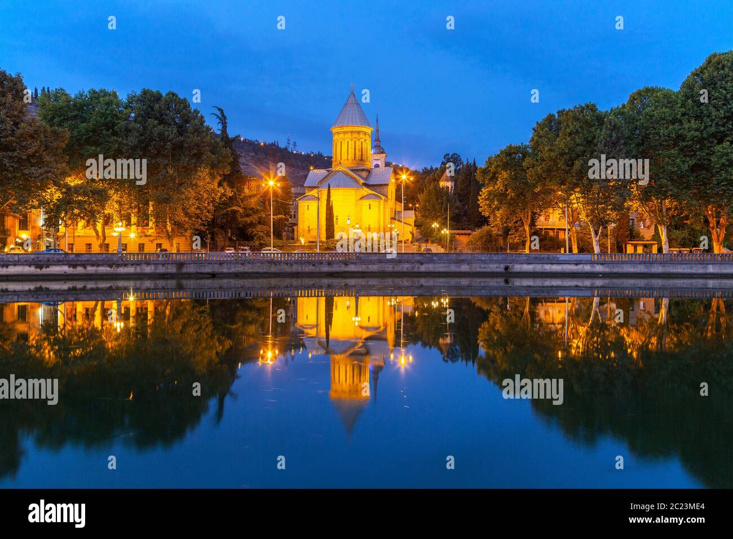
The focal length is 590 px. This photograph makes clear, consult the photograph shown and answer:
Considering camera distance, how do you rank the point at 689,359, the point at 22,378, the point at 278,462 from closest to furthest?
the point at 278,462 → the point at 22,378 → the point at 689,359

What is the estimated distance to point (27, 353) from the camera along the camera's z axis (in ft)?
47.5

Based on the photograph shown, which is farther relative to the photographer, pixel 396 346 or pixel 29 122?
pixel 29 122

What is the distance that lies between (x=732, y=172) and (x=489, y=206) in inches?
881

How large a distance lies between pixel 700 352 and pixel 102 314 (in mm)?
19329

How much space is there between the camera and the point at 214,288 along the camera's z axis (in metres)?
34.4

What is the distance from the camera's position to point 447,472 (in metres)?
7.52

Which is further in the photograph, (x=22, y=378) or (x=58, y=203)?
(x=58, y=203)

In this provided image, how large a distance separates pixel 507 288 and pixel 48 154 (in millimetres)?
31265

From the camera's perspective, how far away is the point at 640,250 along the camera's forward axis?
54.7 meters

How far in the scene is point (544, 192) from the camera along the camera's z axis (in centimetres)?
5075

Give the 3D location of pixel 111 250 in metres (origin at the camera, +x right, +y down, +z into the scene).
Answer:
(-24.68, -1.83, 57.09)

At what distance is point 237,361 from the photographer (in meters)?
14.0

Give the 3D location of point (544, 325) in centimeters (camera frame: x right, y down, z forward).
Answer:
(589, 185, 1947)

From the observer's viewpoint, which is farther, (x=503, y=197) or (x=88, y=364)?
(x=503, y=197)

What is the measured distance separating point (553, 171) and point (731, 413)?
3886 centimetres

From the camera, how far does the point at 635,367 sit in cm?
1334

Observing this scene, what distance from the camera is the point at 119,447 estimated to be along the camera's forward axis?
8266 millimetres

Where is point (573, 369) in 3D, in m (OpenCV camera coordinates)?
(4.57, 2.20, 13.06)

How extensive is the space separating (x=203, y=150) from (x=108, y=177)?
7496 millimetres

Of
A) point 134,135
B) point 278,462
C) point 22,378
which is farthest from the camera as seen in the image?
point 134,135

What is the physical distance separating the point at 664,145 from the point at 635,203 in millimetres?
5285

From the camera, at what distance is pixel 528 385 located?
11.7 m
